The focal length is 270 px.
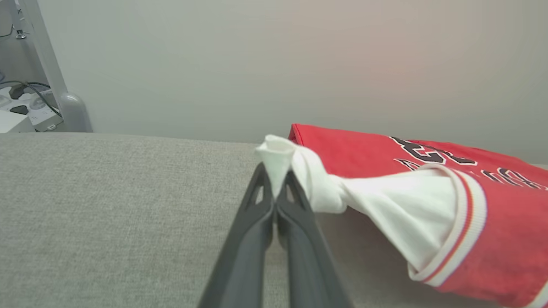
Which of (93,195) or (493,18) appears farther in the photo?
(493,18)

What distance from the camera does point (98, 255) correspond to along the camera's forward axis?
160 millimetres

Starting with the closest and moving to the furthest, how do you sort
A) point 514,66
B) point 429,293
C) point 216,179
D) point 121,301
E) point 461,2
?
1. point 121,301
2. point 429,293
3. point 216,179
4. point 461,2
5. point 514,66

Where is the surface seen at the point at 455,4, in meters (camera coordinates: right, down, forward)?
(0.254, -0.210, 0.373)

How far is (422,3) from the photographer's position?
372mm

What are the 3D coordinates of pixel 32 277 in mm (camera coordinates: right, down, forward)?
(-139, 71, 144)

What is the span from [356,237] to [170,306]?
13.7 cm

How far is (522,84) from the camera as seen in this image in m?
0.45

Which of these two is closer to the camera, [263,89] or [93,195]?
[93,195]

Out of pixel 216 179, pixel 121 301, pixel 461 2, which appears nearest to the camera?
pixel 121 301

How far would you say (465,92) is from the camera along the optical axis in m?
0.47

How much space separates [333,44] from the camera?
413 mm

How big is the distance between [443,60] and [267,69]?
0.28 m

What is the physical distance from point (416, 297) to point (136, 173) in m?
0.23

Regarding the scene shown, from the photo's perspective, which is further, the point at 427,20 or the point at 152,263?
the point at 427,20

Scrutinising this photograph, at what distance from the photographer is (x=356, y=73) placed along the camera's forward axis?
44.4 centimetres

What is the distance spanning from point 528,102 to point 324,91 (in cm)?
36.8

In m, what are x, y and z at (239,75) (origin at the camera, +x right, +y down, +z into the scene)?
(-0.058, -0.134, 0.450)

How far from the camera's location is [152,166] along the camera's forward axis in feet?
0.76

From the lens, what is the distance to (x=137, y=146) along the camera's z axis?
0.827ft

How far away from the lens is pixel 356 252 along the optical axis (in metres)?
0.20

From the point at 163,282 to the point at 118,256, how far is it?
3.5 cm

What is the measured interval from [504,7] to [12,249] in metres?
0.60
